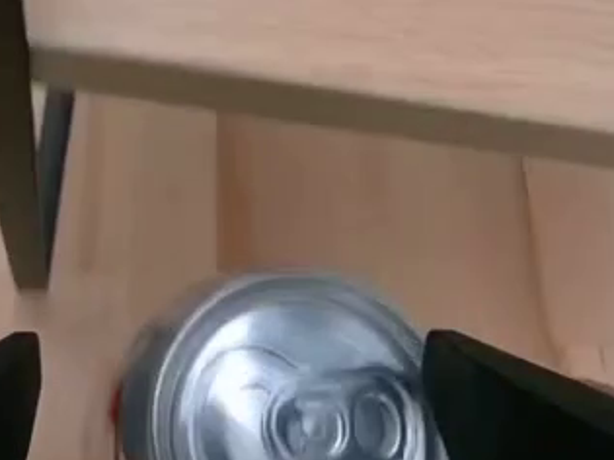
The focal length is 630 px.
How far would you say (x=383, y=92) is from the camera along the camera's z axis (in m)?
0.112

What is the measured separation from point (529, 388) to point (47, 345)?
0.559 feet

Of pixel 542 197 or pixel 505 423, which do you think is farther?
pixel 542 197

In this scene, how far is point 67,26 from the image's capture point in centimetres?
9.4

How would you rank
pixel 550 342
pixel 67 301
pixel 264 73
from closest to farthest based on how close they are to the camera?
1. pixel 264 73
2. pixel 67 301
3. pixel 550 342

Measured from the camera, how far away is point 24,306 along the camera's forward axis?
209mm

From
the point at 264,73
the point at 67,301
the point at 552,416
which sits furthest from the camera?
the point at 67,301

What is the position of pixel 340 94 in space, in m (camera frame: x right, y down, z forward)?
(0.005, -0.023, 0.111)

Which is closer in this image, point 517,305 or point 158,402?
point 158,402

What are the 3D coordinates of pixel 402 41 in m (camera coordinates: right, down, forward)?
(0.016, -0.033, 0.116)

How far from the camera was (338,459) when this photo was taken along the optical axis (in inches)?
4.31

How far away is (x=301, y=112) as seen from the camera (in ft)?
0.372

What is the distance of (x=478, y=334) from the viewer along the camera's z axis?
0.269 m

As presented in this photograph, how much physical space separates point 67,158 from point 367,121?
0.508ft

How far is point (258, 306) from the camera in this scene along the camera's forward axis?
0.387ft

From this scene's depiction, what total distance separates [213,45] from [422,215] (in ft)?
0.619

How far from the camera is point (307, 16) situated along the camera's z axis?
4.36 inches

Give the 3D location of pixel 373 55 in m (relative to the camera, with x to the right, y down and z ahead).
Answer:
(0.011, -0.030, 0.113)

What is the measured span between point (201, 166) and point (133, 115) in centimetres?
3.5

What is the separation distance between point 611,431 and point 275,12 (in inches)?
3.06

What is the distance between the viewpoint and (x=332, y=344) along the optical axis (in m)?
0.117

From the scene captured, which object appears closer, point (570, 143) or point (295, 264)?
point (570, 143)

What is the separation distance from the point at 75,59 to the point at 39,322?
14.1 cm
